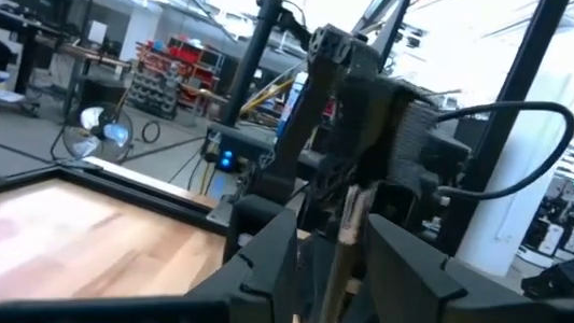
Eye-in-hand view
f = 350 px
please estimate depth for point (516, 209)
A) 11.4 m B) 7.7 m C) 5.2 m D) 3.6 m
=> D) 3.6 m
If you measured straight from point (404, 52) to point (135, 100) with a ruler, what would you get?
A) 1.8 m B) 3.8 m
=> B) 3.8 m
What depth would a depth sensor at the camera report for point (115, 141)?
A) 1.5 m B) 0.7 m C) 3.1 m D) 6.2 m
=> C) 3.1 m
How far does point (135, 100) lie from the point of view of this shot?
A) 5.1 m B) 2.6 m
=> A) 5.1 m
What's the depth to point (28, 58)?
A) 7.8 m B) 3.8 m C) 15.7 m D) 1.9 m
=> B) 3.8 m
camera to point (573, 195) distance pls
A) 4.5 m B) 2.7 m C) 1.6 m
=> A) 4.5 m
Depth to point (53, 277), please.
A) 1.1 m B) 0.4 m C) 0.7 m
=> B) 0.4 m
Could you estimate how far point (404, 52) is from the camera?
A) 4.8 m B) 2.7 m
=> A) 4.8 m
